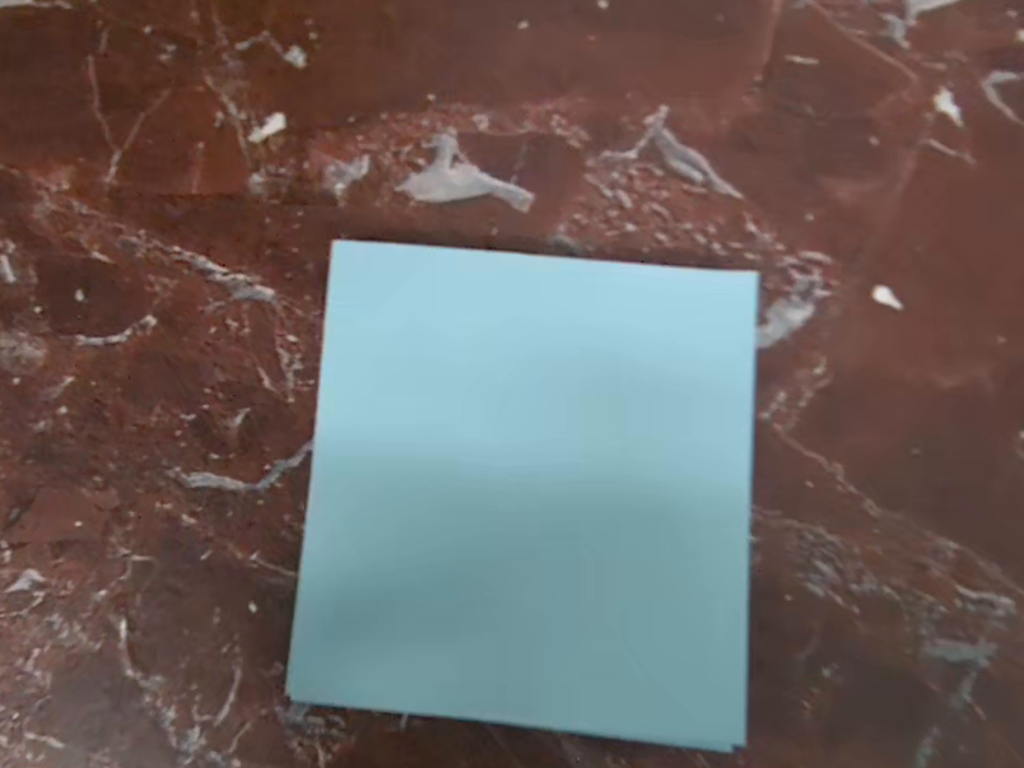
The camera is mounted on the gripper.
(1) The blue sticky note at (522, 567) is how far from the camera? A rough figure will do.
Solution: 15 centimeters
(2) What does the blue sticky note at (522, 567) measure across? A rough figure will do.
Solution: 8 centimeters
